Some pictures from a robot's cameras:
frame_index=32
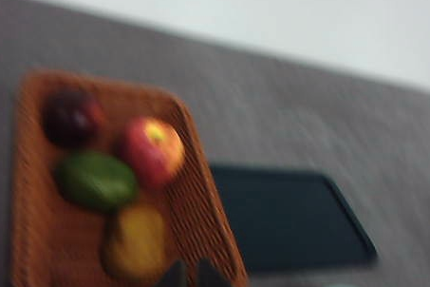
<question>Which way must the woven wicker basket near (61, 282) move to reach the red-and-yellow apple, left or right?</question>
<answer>Right</answer>
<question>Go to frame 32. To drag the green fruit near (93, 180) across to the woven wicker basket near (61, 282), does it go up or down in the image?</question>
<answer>Down</answer>
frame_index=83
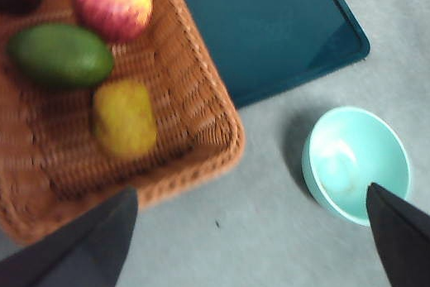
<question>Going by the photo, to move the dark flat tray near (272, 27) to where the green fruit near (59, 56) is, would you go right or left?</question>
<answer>Left</answer>
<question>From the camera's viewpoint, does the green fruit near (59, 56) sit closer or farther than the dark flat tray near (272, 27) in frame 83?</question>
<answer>Closer</answer>
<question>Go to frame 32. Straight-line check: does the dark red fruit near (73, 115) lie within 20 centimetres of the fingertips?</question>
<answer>No</answer>
